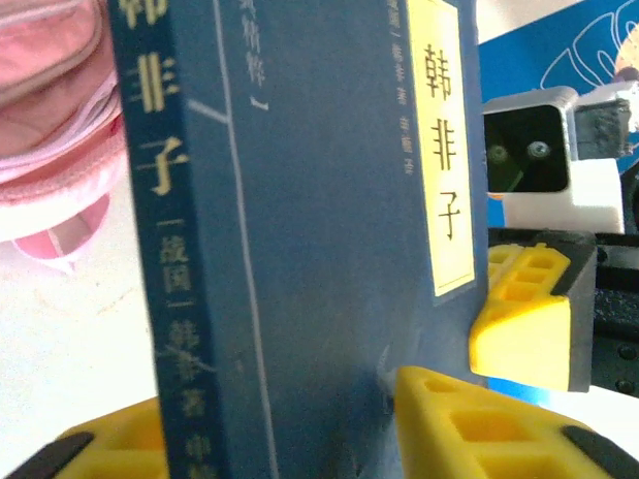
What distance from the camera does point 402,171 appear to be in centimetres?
10.2

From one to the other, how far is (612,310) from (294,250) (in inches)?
6.48

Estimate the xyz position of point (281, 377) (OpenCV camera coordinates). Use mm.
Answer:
(-6, 22, 64)

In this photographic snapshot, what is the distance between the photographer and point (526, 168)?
0.184 metres

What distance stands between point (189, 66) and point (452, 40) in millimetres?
106

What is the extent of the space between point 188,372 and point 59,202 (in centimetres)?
22.3

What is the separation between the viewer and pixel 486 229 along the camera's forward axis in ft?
0.486

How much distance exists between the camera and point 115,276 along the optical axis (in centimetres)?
31.3

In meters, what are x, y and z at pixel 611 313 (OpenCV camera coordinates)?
(0.123, 0.031, 0.169)

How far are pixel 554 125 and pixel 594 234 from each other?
5.1 cm

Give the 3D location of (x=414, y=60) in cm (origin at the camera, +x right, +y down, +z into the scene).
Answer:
(2.5, -4.8, 10.8)

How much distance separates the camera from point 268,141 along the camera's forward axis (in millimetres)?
64

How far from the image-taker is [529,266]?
0.527 feet

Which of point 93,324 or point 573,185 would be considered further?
point 93,324

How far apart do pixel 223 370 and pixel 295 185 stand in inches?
1.26

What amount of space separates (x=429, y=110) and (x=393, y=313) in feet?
0.192

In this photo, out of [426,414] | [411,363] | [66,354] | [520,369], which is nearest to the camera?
[426,414]

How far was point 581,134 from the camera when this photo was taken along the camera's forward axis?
0.546ft

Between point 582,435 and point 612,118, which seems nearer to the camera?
point 582,435

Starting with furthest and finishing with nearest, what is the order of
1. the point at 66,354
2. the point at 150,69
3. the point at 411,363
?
the point at 66,354 > the point at 411,363 > the point at 150,69

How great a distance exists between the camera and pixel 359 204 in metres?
0.086

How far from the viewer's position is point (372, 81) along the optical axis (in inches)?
3.61

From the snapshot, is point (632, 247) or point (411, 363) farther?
point (632, 247)
